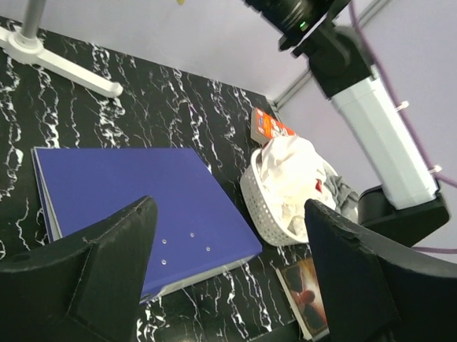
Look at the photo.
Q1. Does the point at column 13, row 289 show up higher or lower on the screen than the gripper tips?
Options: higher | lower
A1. lower

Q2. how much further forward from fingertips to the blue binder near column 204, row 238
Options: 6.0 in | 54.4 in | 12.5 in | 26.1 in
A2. 6.0 in

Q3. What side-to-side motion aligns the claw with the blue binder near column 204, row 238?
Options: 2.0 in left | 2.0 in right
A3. 2.0 in left

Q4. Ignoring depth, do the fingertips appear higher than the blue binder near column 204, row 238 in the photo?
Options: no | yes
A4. yes

